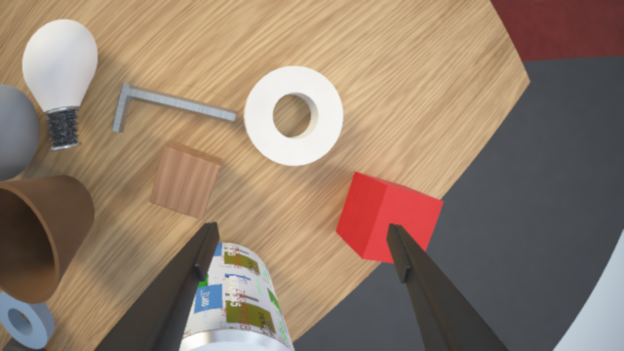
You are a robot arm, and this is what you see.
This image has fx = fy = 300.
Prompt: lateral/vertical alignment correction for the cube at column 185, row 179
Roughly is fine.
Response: Needs 7 cm to the left and 1 cm up to point at the cube at column 185, row 179.

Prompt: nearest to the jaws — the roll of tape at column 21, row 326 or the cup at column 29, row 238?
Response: Looks like the cup.

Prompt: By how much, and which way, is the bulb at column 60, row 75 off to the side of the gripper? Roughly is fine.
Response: 14 cm to the left, more or less.

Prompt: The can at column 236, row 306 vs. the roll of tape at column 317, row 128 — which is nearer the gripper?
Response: It would be the can.

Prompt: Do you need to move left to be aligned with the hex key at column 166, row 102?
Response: Yes

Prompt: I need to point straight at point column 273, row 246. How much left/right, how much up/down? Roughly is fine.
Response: Correction is 2 cm to the left and 7 cm down.

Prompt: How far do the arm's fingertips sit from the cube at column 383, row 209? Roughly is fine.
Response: It measures 7 cm.

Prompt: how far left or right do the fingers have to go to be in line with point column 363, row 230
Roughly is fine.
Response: 4 cm to the right, approximately.

